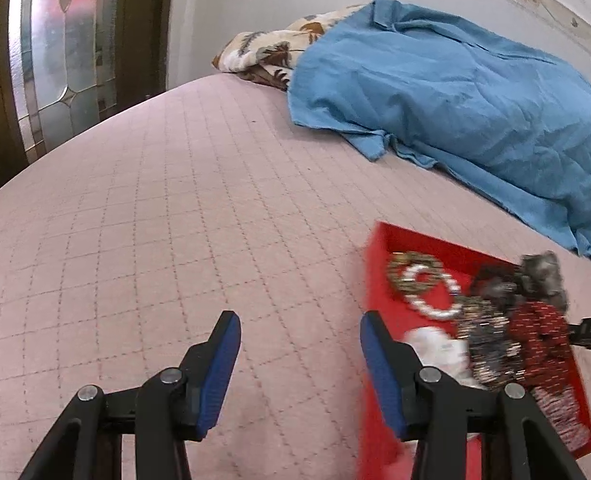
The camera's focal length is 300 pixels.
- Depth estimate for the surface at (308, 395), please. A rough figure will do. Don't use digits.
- Seventeen centimetres
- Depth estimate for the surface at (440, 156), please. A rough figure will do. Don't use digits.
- Fifty-one centimetres
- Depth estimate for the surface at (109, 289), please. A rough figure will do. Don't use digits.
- Twenty centimetres
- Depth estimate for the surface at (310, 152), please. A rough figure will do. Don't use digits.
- Forty-three centimetres
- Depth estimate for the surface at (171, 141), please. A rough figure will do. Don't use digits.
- Thirty-nine centimetres
